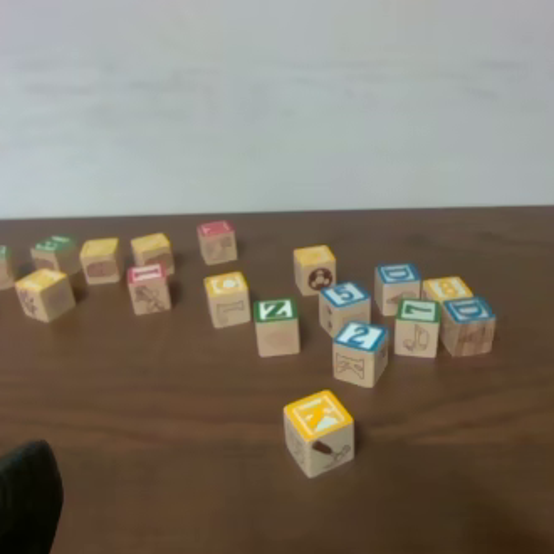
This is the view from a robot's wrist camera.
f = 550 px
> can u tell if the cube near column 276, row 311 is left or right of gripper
Left.
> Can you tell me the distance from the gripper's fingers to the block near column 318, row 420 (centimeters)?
20.6 centimeters.
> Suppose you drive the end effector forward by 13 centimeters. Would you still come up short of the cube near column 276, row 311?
Yes.
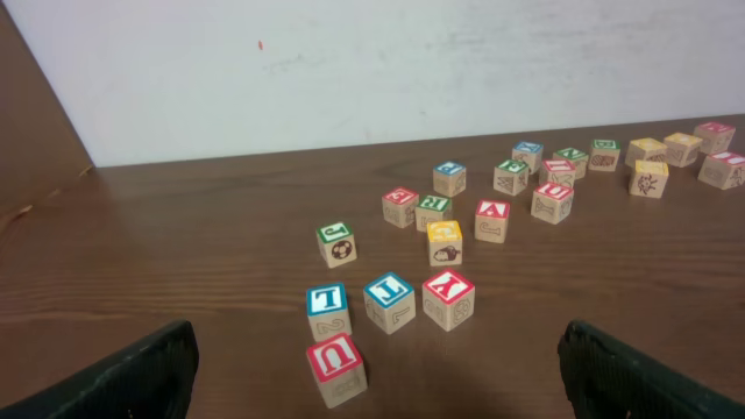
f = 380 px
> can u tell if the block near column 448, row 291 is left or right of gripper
Right.
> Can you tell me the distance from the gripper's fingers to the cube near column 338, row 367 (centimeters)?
16.2 centimeters.
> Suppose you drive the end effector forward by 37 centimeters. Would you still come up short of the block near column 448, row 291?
No.
